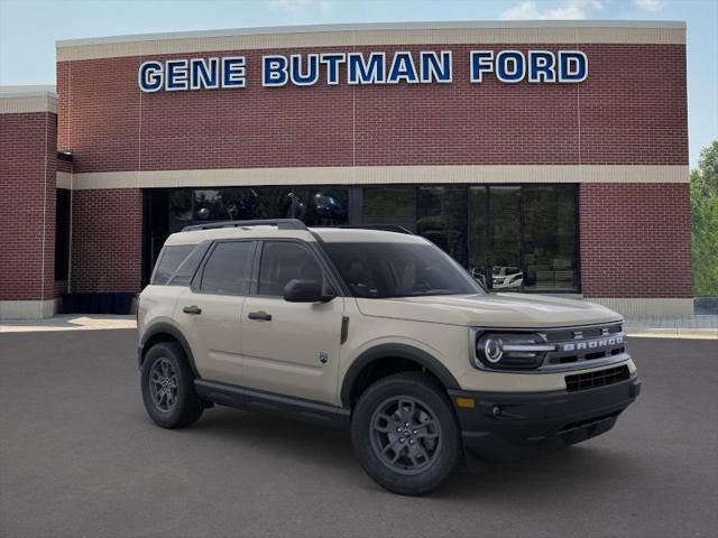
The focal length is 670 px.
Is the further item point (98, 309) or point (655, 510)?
point (98, 309)

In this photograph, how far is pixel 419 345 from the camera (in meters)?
4.62

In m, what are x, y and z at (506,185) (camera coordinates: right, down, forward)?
(4.20, -2.38, 18.94)

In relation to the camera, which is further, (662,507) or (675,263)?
(675,263)

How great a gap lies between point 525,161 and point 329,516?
16005mm

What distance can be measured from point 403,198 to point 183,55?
26.1 ft

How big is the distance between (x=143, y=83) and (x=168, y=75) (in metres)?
0.87

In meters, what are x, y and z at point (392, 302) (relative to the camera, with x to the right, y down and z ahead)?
(0.24, 0.24, 4.91)

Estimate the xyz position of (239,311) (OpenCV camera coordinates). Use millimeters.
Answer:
(-1061, 373, 5906)

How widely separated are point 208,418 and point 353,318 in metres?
2.87

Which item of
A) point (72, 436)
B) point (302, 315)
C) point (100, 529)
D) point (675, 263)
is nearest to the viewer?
point (100, 529)

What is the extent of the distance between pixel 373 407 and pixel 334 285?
1.03 meters

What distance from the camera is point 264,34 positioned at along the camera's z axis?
64.2 feet

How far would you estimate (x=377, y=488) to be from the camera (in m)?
4.81

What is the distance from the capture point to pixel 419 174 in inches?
744

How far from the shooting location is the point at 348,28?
19.1 meters

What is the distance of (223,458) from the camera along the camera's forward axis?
555 centimetres

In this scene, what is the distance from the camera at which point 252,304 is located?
5.81 metres

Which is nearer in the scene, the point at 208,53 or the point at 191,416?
the point at 191,416

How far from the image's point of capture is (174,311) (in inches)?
261

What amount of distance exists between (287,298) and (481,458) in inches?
71.6

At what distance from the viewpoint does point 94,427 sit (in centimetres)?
663

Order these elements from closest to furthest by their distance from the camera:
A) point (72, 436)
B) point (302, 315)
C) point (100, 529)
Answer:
point (100, 529) < point (302, 315) < point (72, 436)
